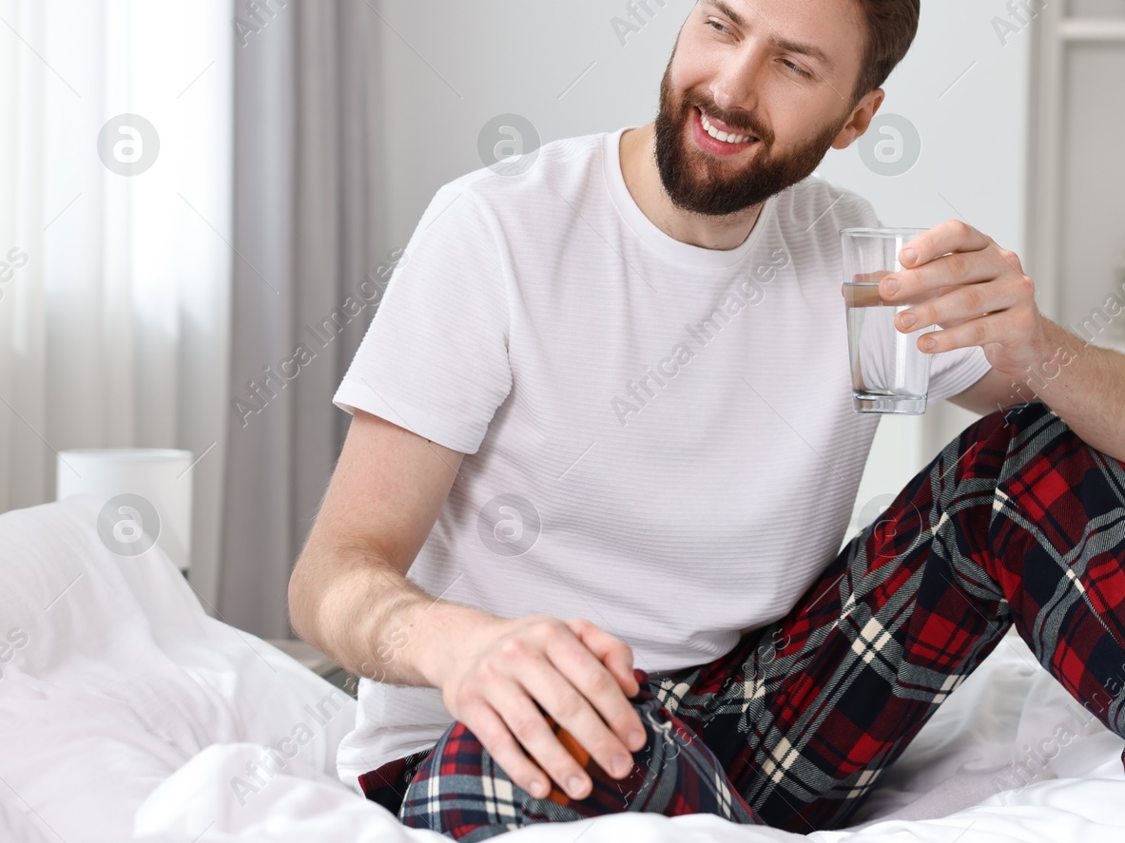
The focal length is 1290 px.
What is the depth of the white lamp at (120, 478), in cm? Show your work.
Edges: (57, 496), (192, 496)
True size ≈ 17.5 cm
Size in the image = 192 − 57 = 135 px
Distance = focal length × true size ÷ size in the image = 1290 × 17.5 ÷ 135 = 167.2 cm
